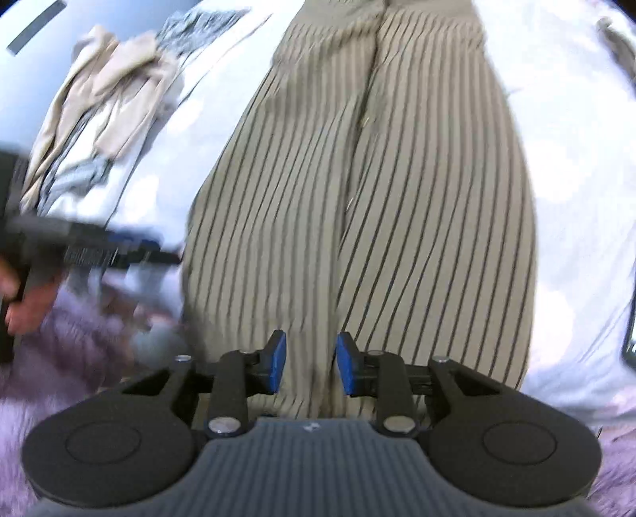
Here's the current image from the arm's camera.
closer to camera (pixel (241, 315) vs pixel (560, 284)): pixel (560, 284)
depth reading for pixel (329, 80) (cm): 29.8
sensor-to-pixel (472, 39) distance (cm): 25.1
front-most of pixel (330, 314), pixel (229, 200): pixel (330, 314)
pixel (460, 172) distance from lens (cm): 21.4
